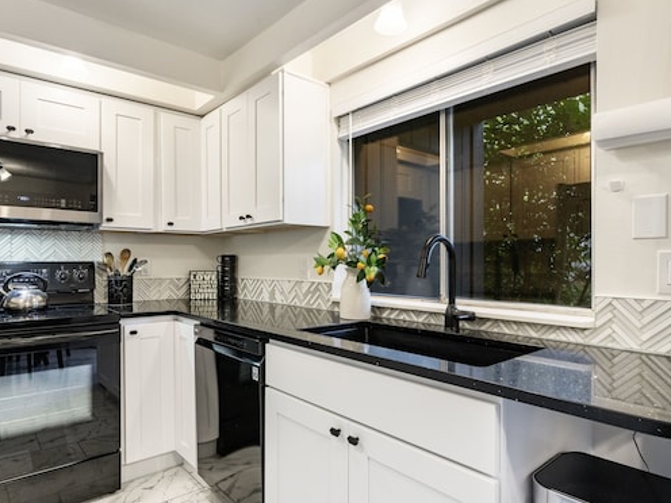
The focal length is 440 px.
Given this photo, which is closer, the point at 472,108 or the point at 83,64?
the point at 472,108

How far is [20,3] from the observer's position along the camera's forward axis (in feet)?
6.30

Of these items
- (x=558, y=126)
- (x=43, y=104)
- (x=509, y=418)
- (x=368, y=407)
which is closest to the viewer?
(x=509, y=418)

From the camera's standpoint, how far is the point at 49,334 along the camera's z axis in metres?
1.98

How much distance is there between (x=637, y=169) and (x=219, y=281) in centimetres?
251

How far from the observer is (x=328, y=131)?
8.30ft

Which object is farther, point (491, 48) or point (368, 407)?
point (491, 48)

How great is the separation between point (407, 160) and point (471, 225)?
51 centimetres

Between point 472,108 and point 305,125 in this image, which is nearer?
point 472,108

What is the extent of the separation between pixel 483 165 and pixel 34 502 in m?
2.57

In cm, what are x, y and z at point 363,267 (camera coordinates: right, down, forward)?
(12, 7, 200)

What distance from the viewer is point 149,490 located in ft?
7.25

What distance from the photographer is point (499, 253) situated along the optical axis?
1899 mm

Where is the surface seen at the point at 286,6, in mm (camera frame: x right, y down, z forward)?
(-241, -1172, 2103)

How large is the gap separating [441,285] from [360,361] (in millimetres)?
910

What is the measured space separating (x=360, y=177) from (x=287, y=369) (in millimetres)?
1307

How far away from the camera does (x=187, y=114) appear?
2.91 meters

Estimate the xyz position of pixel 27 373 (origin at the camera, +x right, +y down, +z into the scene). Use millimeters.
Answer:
(-1434, 571, 1921)

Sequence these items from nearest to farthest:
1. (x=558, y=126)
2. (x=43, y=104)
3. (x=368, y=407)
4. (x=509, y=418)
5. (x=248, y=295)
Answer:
1. (x=509, y=418)
2. (x=368, y=407)
3. (x=558, y=126)
4. (x=43, y=104)
5. (x=248, y=295)

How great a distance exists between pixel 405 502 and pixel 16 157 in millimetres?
2429

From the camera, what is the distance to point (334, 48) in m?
2.44

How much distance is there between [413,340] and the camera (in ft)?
6.03

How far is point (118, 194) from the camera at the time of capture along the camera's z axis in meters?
2.59
